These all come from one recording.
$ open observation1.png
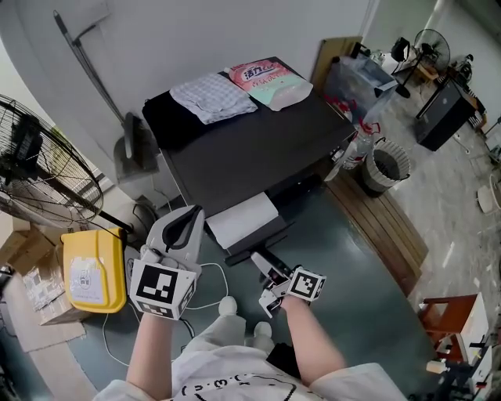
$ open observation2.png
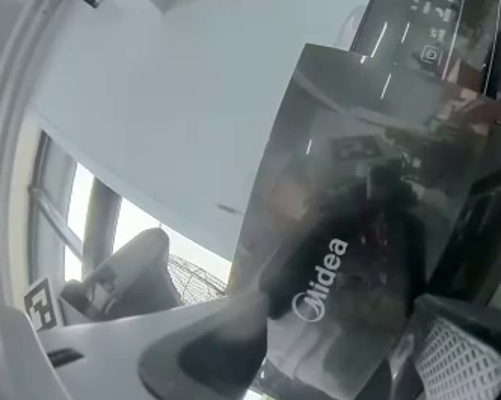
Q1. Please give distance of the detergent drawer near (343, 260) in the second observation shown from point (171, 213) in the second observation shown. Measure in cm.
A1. About 125.8 cm apart.

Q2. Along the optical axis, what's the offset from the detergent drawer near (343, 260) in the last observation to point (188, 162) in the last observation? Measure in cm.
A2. Point (188, 162) in the last observation sits 112.0 cm further back.

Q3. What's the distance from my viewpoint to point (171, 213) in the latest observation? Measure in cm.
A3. Looks like 126.7 cm.

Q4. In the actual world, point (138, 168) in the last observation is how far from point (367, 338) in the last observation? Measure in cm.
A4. Straight line: 149.1 cm.

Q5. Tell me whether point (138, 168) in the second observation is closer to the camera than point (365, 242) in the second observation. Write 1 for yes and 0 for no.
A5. 0

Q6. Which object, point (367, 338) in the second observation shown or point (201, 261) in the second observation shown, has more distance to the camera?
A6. My answer is point (201, 261) in the second observation shown.

